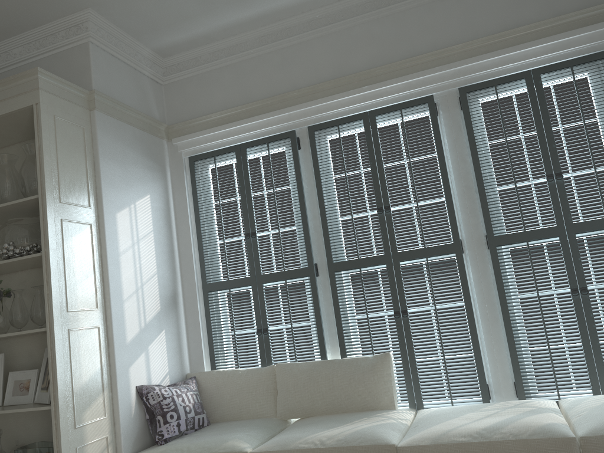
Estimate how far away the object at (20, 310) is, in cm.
311.2
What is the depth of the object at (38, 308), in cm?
306.0
